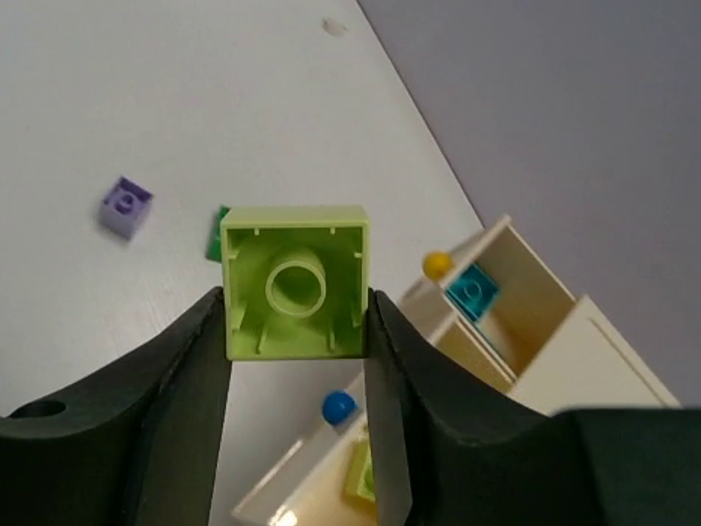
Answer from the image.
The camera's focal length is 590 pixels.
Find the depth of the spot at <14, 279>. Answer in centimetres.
That's 46.1 centimetres.
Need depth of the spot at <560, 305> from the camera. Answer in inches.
It's roughly 14.9 inches from the lens.
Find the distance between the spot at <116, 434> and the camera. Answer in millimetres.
Around 66 millimetres.
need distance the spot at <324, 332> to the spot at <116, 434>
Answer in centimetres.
Around 8.4 centimetres.
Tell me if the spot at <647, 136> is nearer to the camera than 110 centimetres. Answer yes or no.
yes
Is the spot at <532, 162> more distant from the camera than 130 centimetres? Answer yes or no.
no
